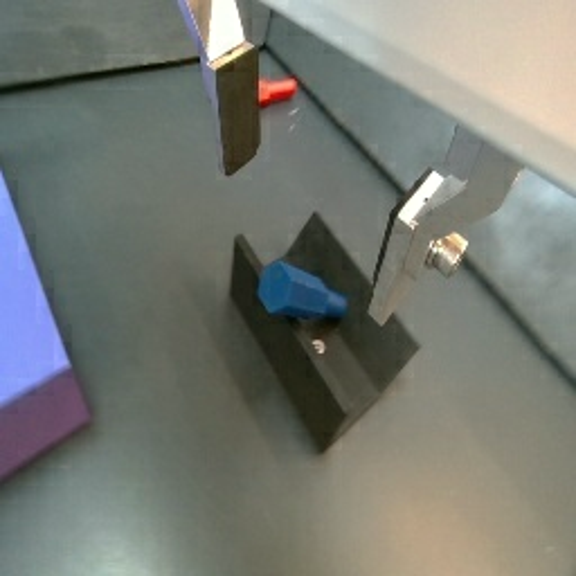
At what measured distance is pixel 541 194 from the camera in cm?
34.3

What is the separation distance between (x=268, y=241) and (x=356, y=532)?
193 mm

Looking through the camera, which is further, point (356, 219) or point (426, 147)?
point (426, 147)

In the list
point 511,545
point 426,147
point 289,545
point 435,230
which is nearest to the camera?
point 435,230

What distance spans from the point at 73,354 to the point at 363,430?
20.6 centimetres

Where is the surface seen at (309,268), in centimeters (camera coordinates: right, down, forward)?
(2.4, -1.4, 30.1)

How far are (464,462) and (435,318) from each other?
101mm

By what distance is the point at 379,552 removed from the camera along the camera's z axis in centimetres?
21.6

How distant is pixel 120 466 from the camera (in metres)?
0.210

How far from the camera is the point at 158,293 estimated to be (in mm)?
276

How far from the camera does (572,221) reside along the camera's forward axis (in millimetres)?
330

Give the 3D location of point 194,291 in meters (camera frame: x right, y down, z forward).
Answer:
(-0.070, 0.001, 0.284)

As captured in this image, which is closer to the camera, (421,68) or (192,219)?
(421,68)

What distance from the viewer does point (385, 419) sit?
0.262 metres

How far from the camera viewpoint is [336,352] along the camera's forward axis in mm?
274

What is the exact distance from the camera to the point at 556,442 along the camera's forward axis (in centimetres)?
28.3

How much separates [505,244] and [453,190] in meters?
0.316

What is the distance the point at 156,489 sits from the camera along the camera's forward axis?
20.8 cm

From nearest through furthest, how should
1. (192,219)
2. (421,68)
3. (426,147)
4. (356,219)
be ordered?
(421,68) < (192,219) < (356,219) < (426,147)

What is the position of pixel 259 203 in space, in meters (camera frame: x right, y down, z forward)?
(-0.021, -0.065, 0.353)

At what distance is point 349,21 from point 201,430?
0.203 meters

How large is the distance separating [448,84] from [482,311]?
0.324m

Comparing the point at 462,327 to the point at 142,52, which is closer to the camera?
the point at 462,327
